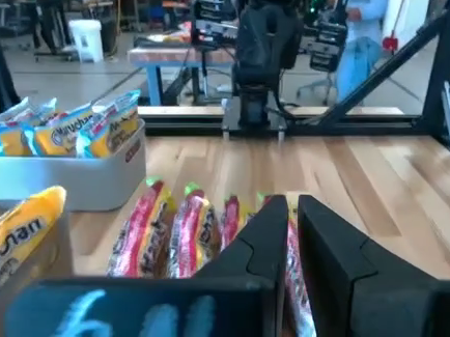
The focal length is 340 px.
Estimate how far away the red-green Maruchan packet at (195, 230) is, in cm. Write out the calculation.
Actual span ≈ 3.3 cm
Edges: (172, 229), (219, 232)
Span in the image = sqrt((219 - 172)^2 + (232 - 229)^2) = 47 px
Depth = focal length * actual span / span in the image = 340 * 3.3 / 47 = 23.9 cm
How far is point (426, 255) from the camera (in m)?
0.372
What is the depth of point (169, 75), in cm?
195.4
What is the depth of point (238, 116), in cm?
69.9
